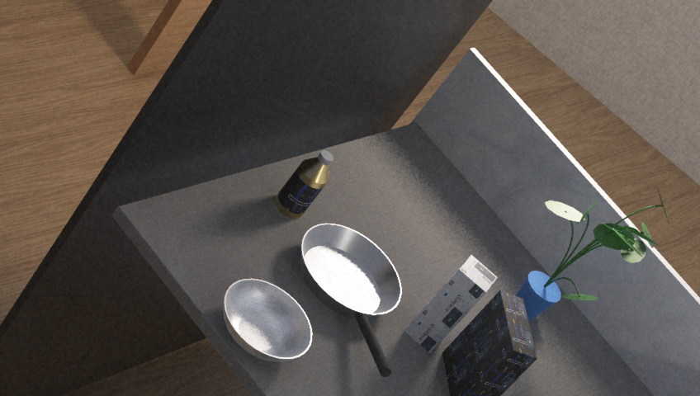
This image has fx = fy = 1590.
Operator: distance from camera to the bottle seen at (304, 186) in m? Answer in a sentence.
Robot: Relative to the camera, the bottle seen at (304, 186) sits at a depth of 3.28 m.
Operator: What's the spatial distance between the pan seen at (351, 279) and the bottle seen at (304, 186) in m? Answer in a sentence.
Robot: The straight-line distance between the pan seen at (351, 279) and the bottle seen at (304, 186) is 0.22 m.
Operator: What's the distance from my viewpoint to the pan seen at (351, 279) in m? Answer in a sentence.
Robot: The pan seen at (351, 279) is at a depth of 3.30 m.
